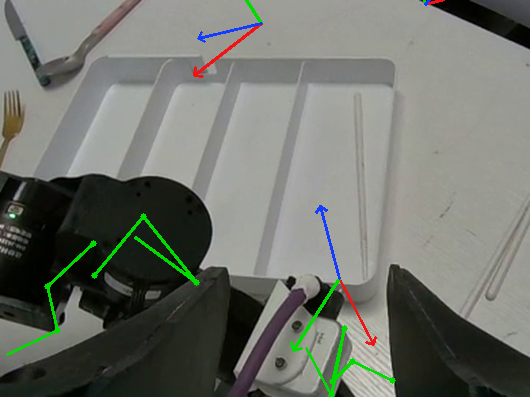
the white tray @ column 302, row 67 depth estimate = 59 cm
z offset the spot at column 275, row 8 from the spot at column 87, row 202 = 44 cm
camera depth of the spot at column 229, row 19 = 71 cm
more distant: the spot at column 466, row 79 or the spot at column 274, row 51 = the spot at column 274, row 51
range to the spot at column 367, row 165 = 52 cm
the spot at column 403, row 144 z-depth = 53 cm
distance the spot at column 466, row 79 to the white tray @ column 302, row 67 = 18 cm
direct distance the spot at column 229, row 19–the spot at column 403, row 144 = 31 cm
